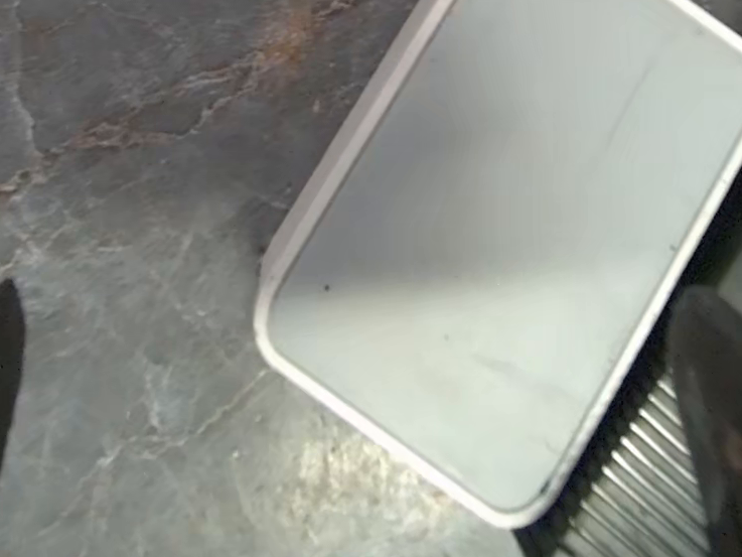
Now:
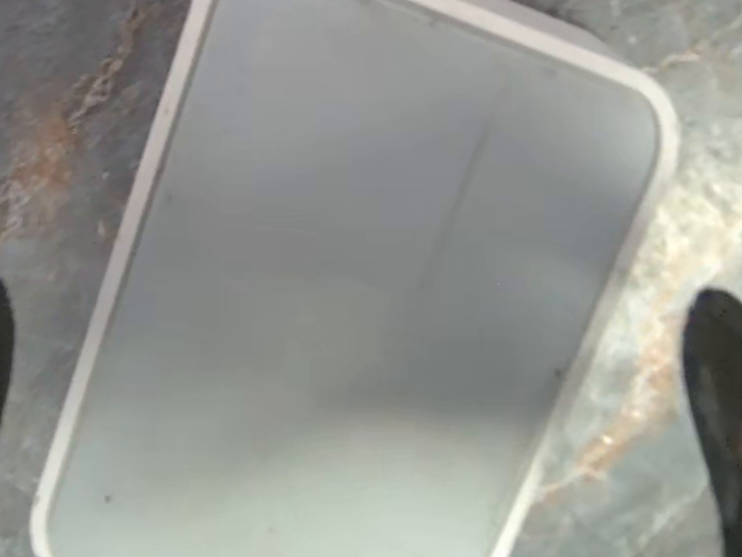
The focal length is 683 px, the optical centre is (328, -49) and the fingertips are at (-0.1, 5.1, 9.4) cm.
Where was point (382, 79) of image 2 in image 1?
[592, 12]
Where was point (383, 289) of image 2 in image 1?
[561, 170]
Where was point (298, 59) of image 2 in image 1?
out of view
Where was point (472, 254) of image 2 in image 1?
[628, 149]
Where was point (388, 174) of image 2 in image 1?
[582, 80]
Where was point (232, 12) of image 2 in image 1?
out of view
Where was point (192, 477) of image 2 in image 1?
[393, 285]
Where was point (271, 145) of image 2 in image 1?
[509, 42]
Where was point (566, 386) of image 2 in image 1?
[678, 258]
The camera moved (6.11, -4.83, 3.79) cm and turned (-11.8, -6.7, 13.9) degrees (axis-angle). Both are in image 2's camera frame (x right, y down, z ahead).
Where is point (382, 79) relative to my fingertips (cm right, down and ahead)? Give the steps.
Same point in image 1: (592, 12)
Lens distortion: small
Corrected for the turn = (592, 12) rotated by (11.8, 6.7, -13.9) degrees = (682, -209)
Disparity in x = 682 - 382 = 300 px
Pixels from centre = 682 - 328 = 354 px
Depth = (focal length * move right - pixels from centre * move ahead) / disparity = (683 * 6.11 - 354 * 3.79) / 300 = (4173.13 - 1341.66) / 300 = 2831.47 / 300 = 9.4 cm
Right of the camera = (x - centre x) * depth / focal length = (382 - 328) * 9.4 / 683 = 0.7 cm
Down from the camera = (y - centre y) * depth / focal length = (79 - (-49)) * 9.4 / 683 = 1.8 cm
Offset = (right, down, depth) - fingertips = (0.7, 1.8, 9.4) - (-0.1, 5.1, 9.4) = (0.8, -3.3, 0.0) cm
Would the fingertips close on that exact spot? no
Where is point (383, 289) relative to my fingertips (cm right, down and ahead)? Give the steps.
Same point in image 1: (561, 170)
Lens distortion: small
Corrected for the turn = (561, 170) rotated by (11.8, 6.7, -13.9) degrees = (674, -41)
Disparity in y = -41 - 289 = -330 px
Pixels from centre = -41 - (-49) = 8 px
Depth = (focal length * move down - pixels from centre * move ahead) / disparity = (683 * (-4.83) - 8 * 3.79) / (-330) = (-3298.89 - 30.32) / (-330) = -3329.21 / (-330) = 10.1 cm
Right of the camera ≈ 0.8 cm
Down from the camera ≈ 4.7 cm
Offset = (right, down, depth) - fingertips = (0.8, 4.7, 10.1) - (-0.1, 5.1, 9.4) = (0.9, -0.4, 0.7) cm
Would the fingertips close on that exact spot? maybe
